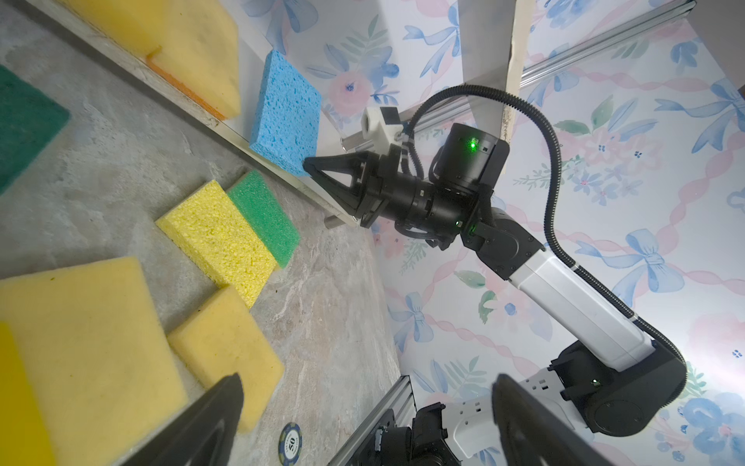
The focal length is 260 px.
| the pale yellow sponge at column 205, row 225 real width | 7.4 cm |
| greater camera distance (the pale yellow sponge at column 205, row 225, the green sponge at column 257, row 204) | the green sponge |
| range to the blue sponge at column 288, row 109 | 29.8 cm |
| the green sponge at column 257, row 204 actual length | 11.7 cm |
